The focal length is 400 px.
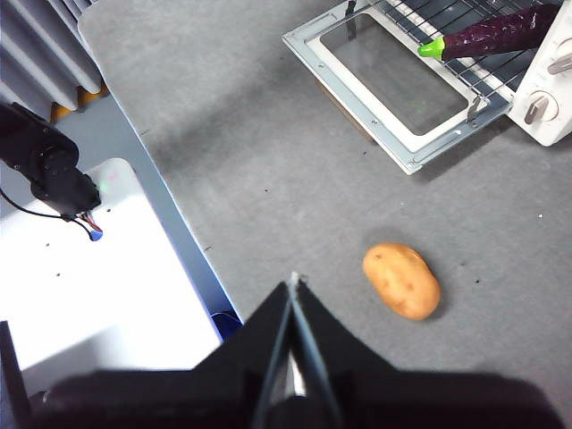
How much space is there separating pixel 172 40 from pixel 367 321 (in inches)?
21.50

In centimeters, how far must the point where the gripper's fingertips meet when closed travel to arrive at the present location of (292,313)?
1.3

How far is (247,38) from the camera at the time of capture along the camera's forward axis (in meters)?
0.660

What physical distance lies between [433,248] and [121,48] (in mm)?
593

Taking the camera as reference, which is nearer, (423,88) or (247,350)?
(247,350)

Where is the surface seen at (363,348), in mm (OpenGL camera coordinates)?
(15, -30, -89)

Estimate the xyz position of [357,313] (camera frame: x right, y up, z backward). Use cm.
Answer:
(7.5, -11.6, -46.5)

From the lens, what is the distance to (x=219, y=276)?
50.1cm

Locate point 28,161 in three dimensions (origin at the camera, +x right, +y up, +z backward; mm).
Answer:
(-285, 56, -436)

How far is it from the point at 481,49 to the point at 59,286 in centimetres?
59.4

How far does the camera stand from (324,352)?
86mm

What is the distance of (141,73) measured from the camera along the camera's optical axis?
0.654 meters

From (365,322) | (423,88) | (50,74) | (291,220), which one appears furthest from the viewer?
(50,74)

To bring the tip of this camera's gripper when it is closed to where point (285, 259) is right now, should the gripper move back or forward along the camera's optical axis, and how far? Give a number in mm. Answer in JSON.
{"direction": "forward", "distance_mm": 378}

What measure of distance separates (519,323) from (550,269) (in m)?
0.074

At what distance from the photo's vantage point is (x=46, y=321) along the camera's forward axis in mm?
502

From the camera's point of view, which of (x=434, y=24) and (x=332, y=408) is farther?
(x=434, y=24)

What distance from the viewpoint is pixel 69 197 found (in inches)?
20.26

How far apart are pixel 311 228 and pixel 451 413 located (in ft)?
1.510

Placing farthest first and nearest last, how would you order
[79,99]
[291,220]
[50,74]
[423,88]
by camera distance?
[79,99], [50,74], [423,88], [291,220]

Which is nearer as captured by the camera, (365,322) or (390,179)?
(365,322)

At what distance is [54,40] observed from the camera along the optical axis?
1.393 meters

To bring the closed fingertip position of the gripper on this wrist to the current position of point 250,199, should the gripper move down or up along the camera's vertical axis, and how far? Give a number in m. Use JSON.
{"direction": "up", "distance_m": 0.048}

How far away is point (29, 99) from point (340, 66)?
56.75 inches

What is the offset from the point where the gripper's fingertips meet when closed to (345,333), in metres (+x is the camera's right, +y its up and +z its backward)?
(0.011, 0.001, 0.028)

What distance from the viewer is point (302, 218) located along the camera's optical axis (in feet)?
1.708

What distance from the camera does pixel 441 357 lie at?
17.18 inches
